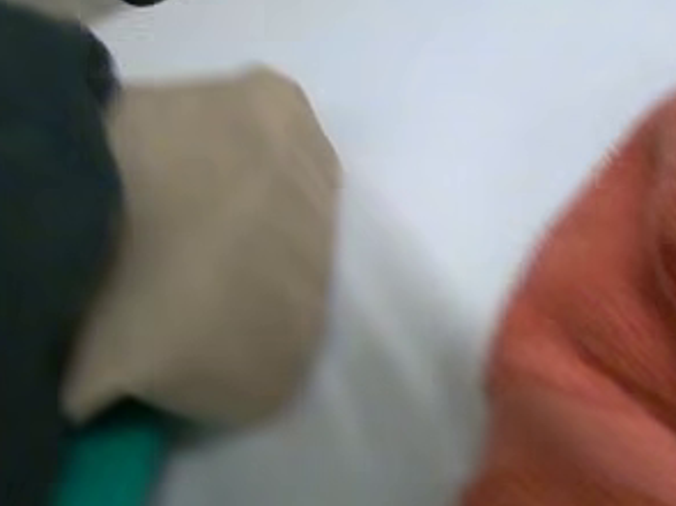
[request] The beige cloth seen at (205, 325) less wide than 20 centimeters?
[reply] yes
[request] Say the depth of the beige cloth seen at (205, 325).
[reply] The depth is 25.8 centimeters.
